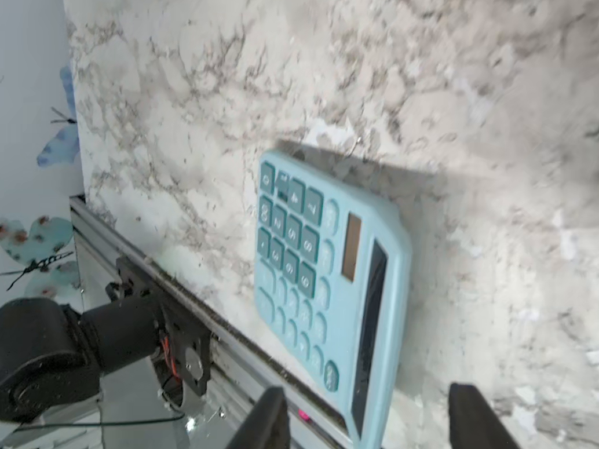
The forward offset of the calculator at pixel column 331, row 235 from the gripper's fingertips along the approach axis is 11.1 cm.
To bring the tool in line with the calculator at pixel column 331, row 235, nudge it left.
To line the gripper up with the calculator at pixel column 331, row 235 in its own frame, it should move 1.5 cm to the left and 2.3 cm down.
